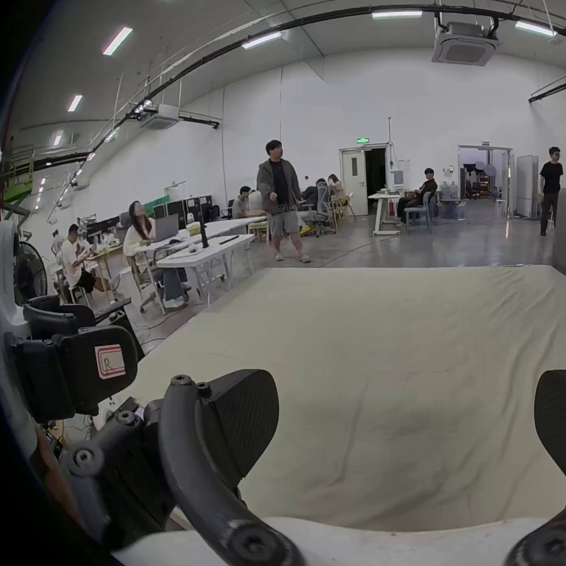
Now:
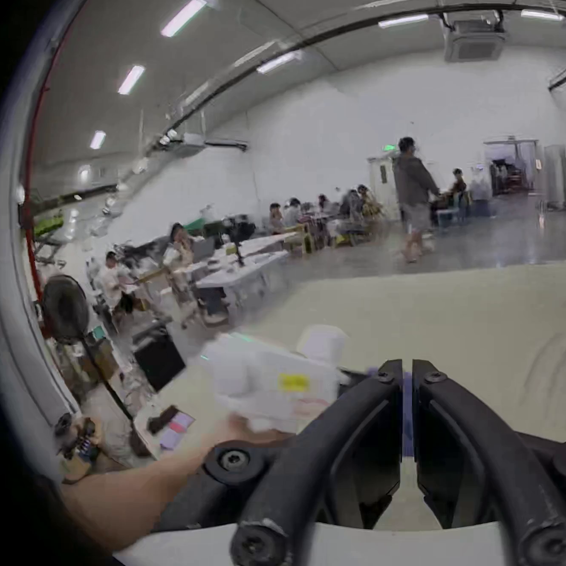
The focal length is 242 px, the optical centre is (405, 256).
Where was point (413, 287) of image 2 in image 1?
[385, 280]
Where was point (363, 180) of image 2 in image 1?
[334, 171]
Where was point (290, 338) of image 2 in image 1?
[255, 327]
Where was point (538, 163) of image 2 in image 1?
[510, 171]
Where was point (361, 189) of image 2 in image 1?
[331, 179]
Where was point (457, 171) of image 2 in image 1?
[429, 170]
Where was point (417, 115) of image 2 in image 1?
[396, 110]
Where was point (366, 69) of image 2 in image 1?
[351, 59]
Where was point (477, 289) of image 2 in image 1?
[451, 286]
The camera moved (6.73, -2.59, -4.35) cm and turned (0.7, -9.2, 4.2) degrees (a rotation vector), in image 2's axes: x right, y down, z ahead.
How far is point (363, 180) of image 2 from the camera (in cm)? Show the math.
In image 1: (334, 171)
Lens distortion: too large to triangulate
Estimated depth: about 718.9 cm
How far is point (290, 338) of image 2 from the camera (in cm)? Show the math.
In image 1: (255, 327)
Lens distortion: too large to triangulate
Estimated depth: about 97.0 cm
